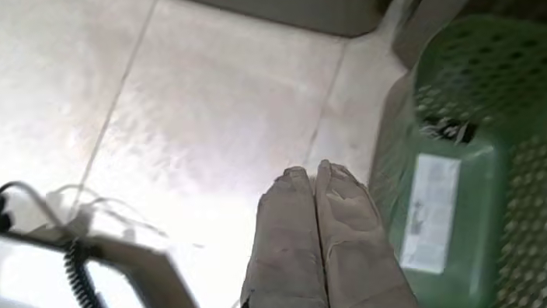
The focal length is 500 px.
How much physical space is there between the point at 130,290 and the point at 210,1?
54.0 centimetres

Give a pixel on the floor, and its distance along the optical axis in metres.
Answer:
(207, 115), 0.897 metres

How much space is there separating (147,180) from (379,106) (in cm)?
42.8

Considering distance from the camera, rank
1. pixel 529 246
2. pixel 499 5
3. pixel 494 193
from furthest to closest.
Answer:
pixel 494 193 → pixel 529 246 → pixel 499 5

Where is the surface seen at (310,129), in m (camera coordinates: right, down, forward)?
(0.064, -0.041, 0.893)

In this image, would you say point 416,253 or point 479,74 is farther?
point 416,253

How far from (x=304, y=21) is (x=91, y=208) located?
1.597ft

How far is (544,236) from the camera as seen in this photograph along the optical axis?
2.342ft

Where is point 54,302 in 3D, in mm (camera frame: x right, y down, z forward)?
(-257, 174, 570)

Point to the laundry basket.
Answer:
[533,184]

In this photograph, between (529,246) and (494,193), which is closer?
(529,246)

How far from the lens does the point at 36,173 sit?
0.87 metres

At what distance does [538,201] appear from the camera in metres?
0.75

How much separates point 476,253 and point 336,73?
0.40 m

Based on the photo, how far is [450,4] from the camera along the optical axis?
694 millimetres

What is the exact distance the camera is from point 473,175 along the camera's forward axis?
0.89 meters

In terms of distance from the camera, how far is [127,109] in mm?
898

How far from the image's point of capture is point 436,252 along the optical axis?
0.86 metres

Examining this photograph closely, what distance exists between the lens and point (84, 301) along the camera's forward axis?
558 mm
